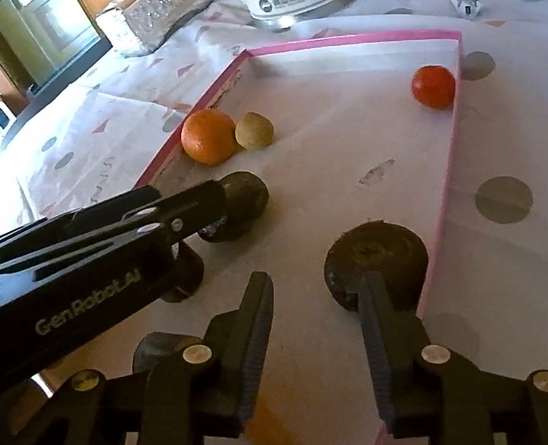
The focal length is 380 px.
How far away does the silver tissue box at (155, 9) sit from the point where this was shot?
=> 49.7 centimeters.
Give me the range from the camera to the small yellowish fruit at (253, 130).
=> 23.6 centimeters.
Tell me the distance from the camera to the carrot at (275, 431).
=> 13.8 centimeters.
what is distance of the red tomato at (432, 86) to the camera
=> 19.4 centimeters.
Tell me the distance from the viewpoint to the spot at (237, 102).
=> 29.9 centimeters.
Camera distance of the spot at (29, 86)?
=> 306.3 centimeters.
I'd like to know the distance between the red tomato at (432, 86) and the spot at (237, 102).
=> 16.2 centimeters.
